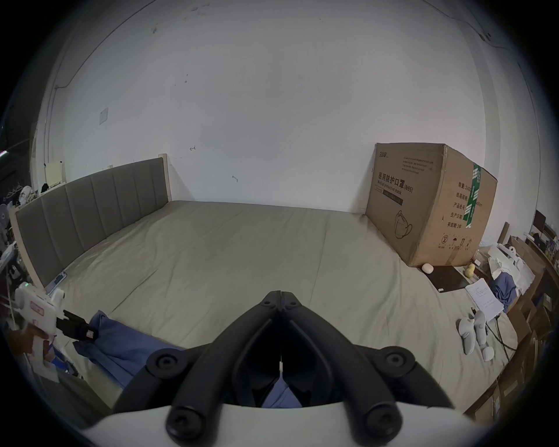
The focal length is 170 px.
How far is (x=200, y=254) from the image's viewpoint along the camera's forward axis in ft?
1.84

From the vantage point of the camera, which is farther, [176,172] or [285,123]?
[176,172]

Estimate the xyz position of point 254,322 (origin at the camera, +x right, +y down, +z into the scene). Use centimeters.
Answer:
(-1.2, 5.0, 7.4)

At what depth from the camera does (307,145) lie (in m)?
0.95

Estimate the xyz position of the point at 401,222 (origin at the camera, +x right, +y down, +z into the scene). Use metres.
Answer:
(0.567, -0.007, 0.638)

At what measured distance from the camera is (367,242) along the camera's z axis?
699 mm

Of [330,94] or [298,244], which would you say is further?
[330,94]

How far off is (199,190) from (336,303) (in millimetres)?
1159

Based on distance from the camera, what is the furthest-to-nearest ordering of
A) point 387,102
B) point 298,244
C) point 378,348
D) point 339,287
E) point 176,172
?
point 176,172 > point 387,102 > point 298,244 > point 339,287 > point 378,348

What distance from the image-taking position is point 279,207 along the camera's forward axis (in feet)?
3.52

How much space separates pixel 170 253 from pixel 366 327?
2.234 ft

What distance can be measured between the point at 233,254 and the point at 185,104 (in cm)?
114.8

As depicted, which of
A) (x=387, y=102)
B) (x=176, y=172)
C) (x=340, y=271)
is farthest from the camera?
(x=176, y=172)

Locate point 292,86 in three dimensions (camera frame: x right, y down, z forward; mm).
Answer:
(82, -852, 799)

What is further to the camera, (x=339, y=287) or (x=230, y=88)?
(x=230, y=88)

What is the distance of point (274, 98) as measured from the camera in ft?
2.77

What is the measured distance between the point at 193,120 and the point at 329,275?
1.26 m

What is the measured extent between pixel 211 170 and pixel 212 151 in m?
0.14

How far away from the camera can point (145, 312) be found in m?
0.29

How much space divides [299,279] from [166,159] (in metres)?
1.30

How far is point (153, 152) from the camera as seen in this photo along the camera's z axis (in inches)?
40.87

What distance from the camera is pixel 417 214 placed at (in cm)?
51.8

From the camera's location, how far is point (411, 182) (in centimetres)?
56.1
